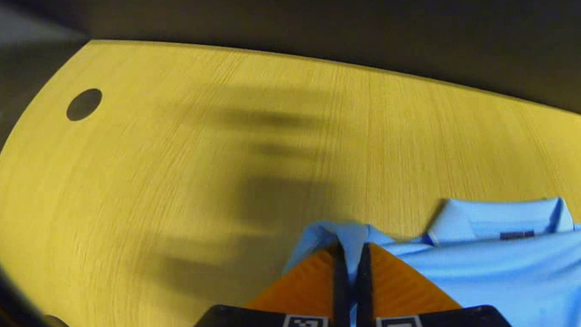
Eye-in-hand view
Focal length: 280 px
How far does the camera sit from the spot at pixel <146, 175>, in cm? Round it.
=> It's 23 cm away.
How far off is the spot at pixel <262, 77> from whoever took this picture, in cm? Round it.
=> Roughly 29 cm from the viewpoint.
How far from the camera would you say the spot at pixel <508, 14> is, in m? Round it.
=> Roughly 0.16 m.
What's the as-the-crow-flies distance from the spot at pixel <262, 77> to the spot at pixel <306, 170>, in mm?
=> Roughly 137 mm in a straight line.
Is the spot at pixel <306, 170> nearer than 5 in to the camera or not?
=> No
